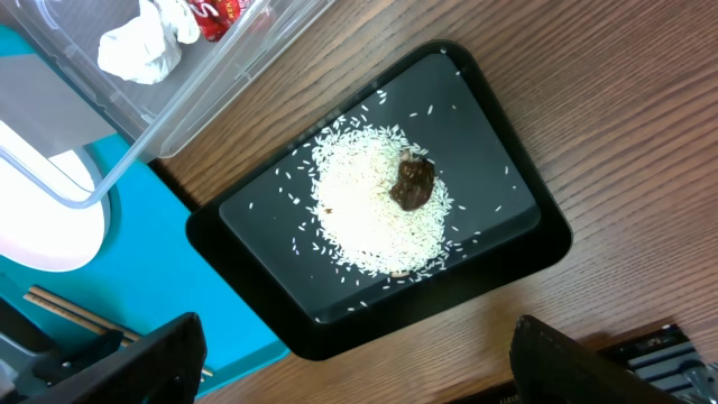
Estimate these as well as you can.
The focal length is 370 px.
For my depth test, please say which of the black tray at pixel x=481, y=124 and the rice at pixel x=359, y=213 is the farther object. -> The rice
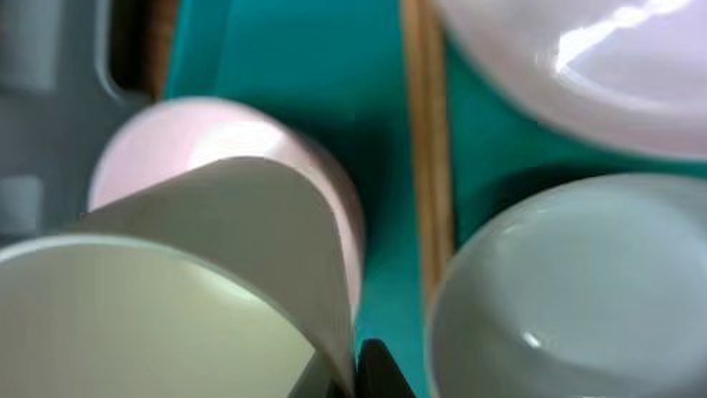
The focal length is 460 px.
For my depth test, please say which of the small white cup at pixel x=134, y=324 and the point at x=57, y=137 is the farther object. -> The point at x=57, y=137
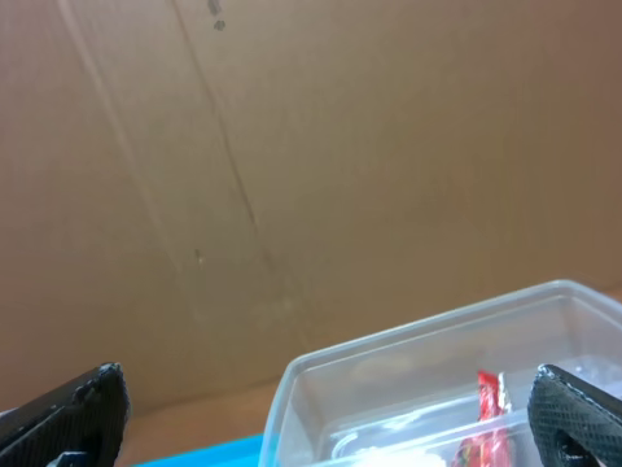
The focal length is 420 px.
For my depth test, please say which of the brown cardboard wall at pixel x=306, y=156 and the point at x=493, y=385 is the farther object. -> The brown cardboard wall at pixel x=306, y=156
